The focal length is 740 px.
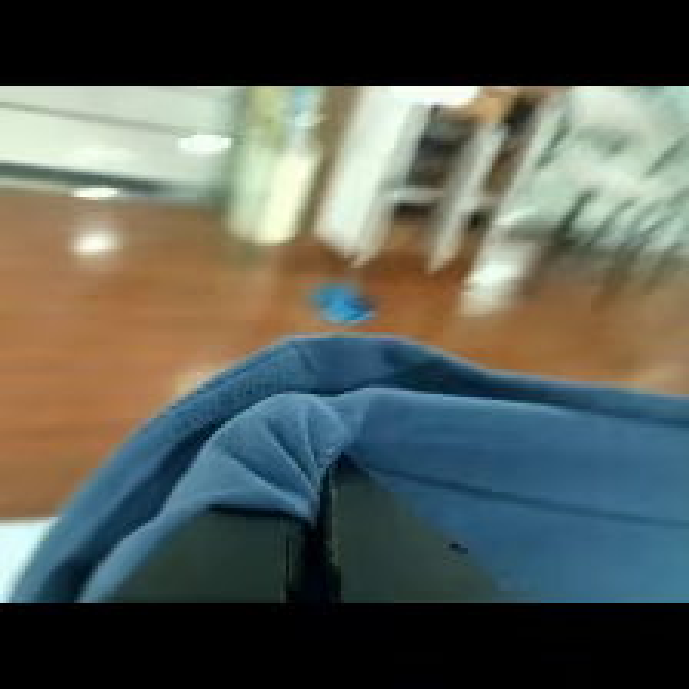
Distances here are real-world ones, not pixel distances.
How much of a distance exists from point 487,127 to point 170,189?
105.0 cm

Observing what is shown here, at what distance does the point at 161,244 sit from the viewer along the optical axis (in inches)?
90.26

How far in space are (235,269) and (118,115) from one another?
0.599 m

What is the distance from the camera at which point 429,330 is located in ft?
7.681

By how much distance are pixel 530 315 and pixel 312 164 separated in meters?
0.940

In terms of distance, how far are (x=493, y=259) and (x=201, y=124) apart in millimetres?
1151

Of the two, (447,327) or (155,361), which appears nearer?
(155,361)

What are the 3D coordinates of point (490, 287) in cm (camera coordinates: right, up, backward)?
(62.0, 25.2, -270.5)

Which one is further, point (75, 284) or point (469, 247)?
point (469, 247)

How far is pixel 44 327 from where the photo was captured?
5.997 feet

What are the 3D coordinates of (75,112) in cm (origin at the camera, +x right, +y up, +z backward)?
(-74.6, 74.2, -224.3)

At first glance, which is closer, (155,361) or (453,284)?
(155,361)

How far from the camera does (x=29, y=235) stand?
211.1 cm

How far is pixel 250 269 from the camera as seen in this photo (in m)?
2.325

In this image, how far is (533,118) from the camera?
2.309m

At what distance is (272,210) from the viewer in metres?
2.387

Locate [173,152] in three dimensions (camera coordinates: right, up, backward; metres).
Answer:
(-0.479, 0.665, -2.405)

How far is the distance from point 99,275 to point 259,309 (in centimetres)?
46.1

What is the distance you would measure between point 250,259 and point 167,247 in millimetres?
263

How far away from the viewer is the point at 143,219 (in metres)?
2.370

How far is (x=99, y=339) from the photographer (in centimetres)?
185.7
